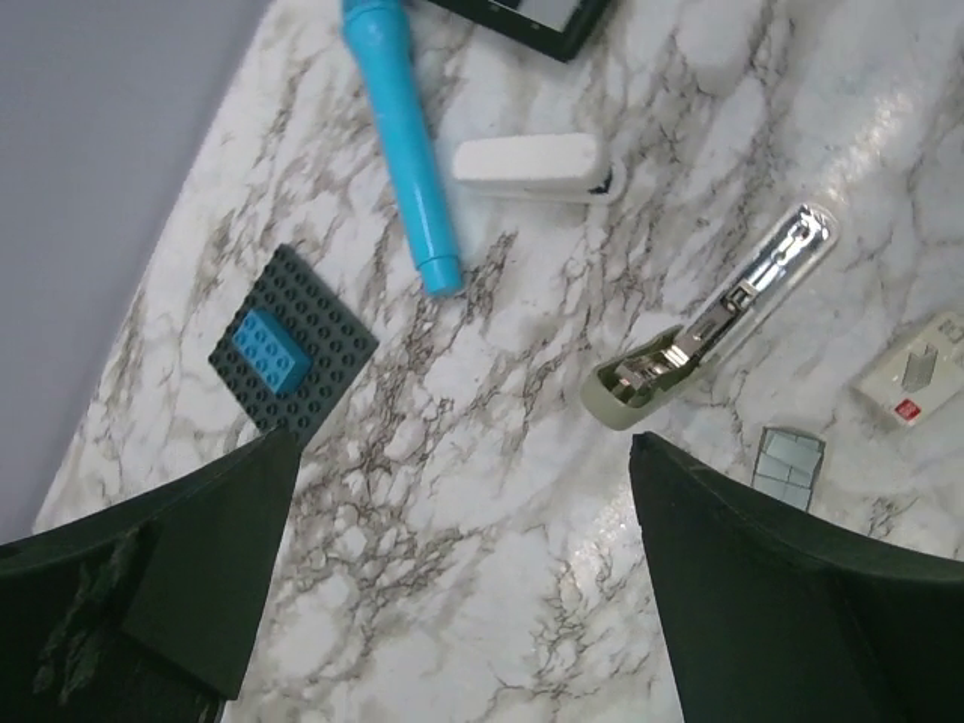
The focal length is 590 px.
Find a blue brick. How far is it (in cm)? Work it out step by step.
Location: (262, 339)
Opposite edges: (243, 319), (298, 384)
Size in the image = √((298 - 243)² + (384 - 319)²) = 85 px
Actual size ≈ 7.0 cm
Distance = focal length · actual size / size in the image = 590 · 7.0 / 85 = 48.6 cm
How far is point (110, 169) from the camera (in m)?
0.506
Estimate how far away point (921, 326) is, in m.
0.288
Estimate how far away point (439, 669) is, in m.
0.407
